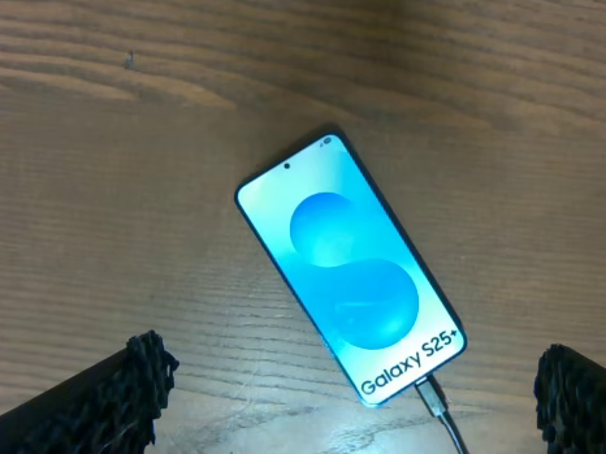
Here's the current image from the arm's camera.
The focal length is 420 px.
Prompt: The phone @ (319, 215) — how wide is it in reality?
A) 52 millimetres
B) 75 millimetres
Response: B

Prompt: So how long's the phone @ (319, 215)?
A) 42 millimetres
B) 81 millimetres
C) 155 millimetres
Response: C

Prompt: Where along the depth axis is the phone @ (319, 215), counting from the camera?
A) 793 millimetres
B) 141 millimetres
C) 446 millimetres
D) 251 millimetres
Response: D

